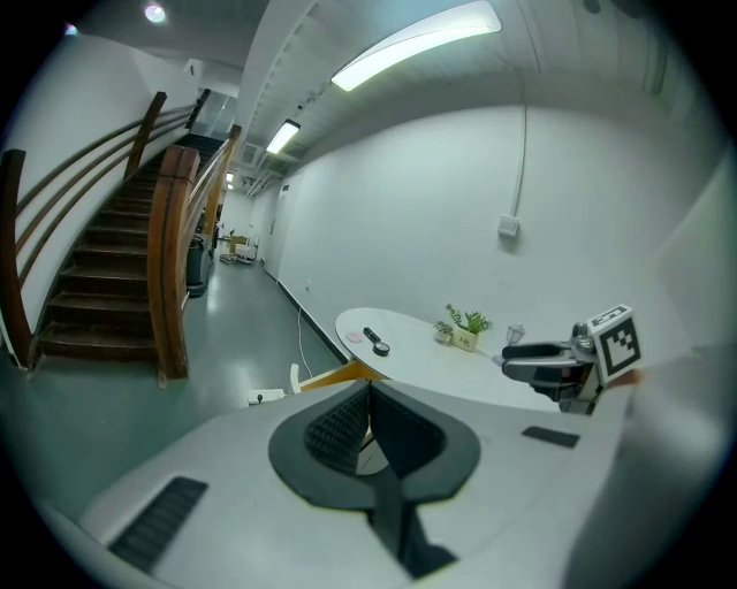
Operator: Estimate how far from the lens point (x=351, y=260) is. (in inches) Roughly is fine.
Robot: roughly 58 in
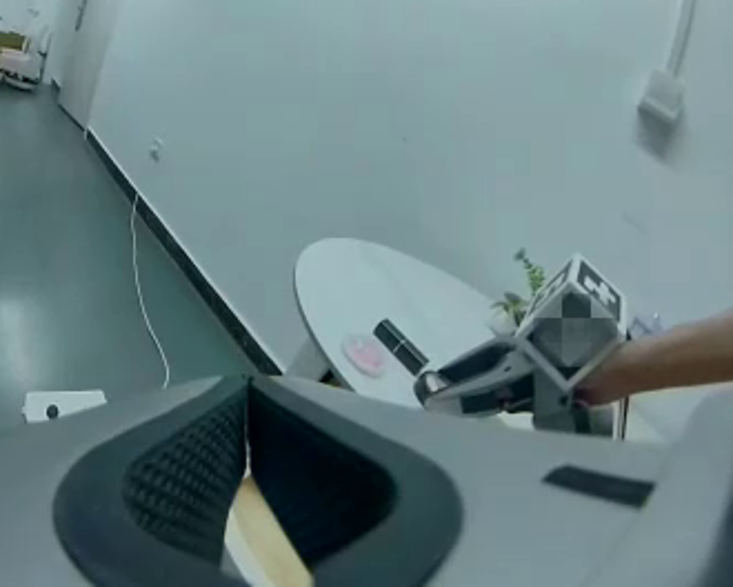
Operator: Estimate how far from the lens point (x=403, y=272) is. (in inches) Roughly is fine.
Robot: roughly 27 in
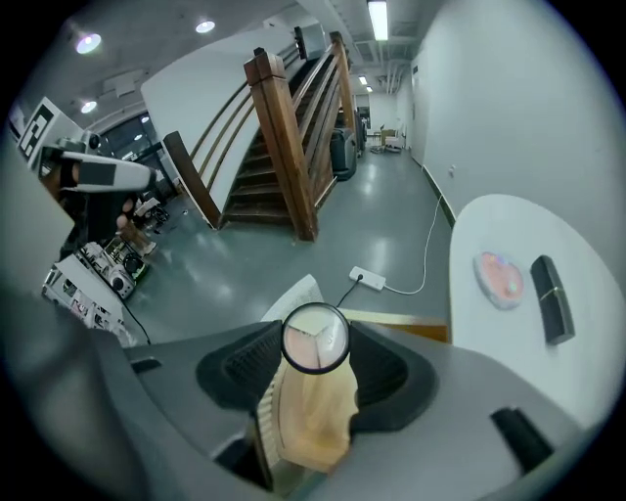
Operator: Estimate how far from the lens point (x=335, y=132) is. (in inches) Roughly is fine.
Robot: roughly 64 in
